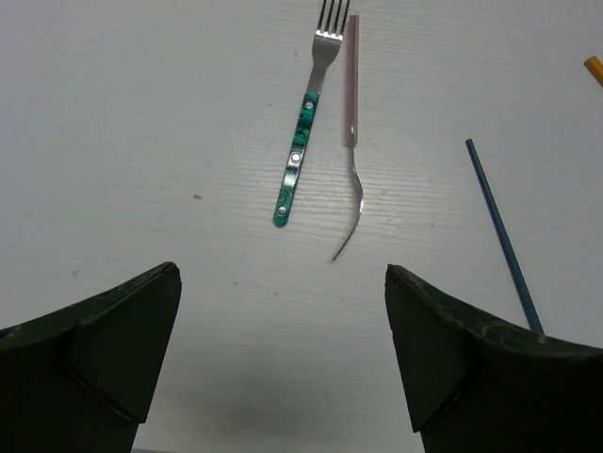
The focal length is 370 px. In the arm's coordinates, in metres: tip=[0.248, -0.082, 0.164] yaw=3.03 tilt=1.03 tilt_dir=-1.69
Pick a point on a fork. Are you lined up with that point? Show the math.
Fork: pixel (332, 23)
Going straight down, the gripper lands at: (285, 278)
Offset right in the image ≈ 0.039 m
Offset up in the image ≈ 0.223 m
Image right, in the arm's axes = (cos(yaw), sin(yaw)) = (cos(3.03), sin(3.03)) = (-0.994, 0.111)
Image up, in the arm's axes = (-sin(yaw), cos(yaw)) = (-0.111, -0.994)
Move = offset right × image right + offset up × image up = 0.039 × (-0.994, 0.111) + 0.223 × (-0.111, -0.994) = (-0.064, -0.217) m
Goal = tip + move = (0.248, -0.082) + (-0.064, -0.217) = (0.184, -0.299) m
Length of the move = √((-0.064)² + (-0.217)²) = 0.226 m
Lined up (within 0.02 m)? 0.226 ≥ 0.02, so no
